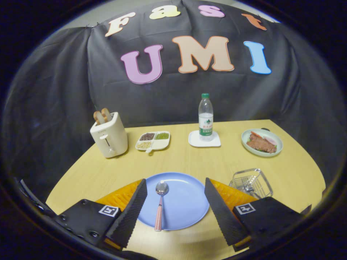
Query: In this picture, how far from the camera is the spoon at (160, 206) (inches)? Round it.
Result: 9 in
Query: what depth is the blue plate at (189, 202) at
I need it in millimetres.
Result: 243 mm
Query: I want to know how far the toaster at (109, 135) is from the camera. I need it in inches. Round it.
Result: 17 in
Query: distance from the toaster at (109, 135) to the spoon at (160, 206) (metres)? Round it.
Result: 0.35 m
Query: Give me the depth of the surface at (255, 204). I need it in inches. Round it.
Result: 2 in
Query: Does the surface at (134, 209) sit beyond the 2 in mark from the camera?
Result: Yes
